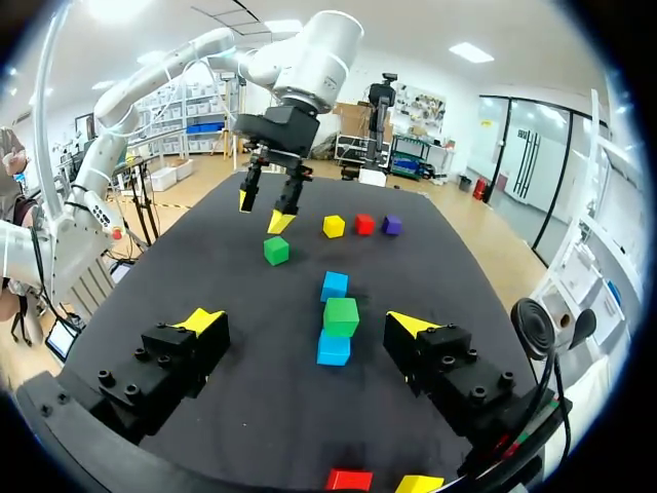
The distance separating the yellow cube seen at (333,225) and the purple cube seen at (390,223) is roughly 5.1 inches.
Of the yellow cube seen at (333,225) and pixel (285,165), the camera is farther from the yellow cube seen at (333,225).
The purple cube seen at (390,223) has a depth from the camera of 17.2 inches.
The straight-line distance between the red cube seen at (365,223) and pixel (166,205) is 96.1 inches.
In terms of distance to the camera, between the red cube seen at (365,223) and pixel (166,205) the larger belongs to pixel (166,205).
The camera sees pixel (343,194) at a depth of 23.7 inches.
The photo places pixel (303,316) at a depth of 10.2 inches.
